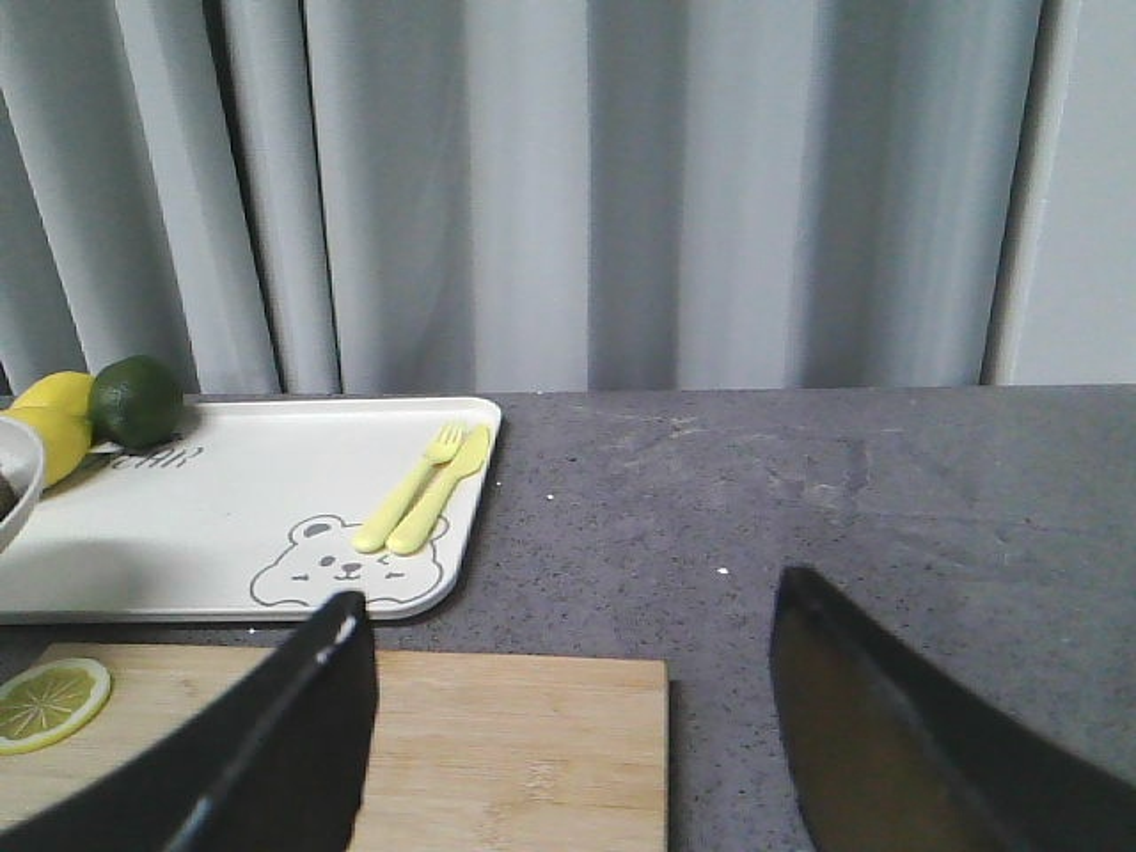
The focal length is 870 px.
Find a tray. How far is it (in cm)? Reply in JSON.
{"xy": [222, 524], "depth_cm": 57.9}
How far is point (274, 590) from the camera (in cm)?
51.2
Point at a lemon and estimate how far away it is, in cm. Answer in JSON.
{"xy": [64, 433], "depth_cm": 62.7}
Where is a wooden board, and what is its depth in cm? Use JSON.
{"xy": [503, 753], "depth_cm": 38.1}
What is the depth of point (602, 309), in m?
0.731
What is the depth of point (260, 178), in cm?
69.4
